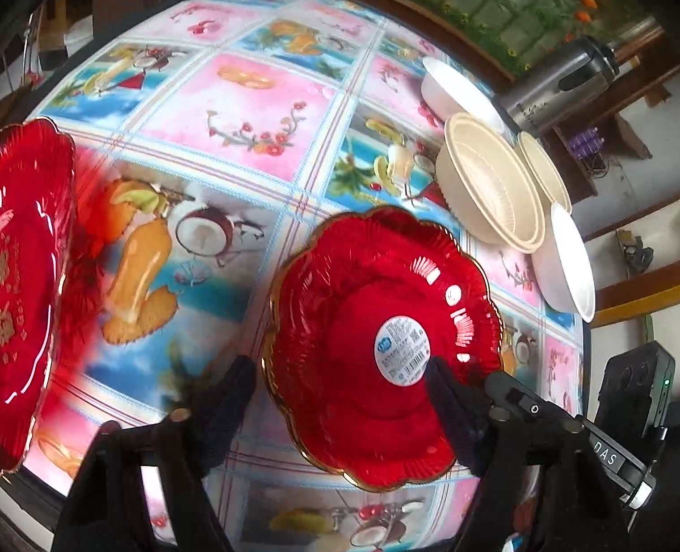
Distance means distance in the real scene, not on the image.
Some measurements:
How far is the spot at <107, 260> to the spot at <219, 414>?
10.8 centimeters
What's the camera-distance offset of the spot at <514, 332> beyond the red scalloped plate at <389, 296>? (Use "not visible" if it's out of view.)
5.5 centimeters
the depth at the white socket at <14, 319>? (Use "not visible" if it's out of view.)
not visible
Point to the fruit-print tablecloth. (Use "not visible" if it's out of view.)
<237, 118>
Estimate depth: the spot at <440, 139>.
26.0 centimeters
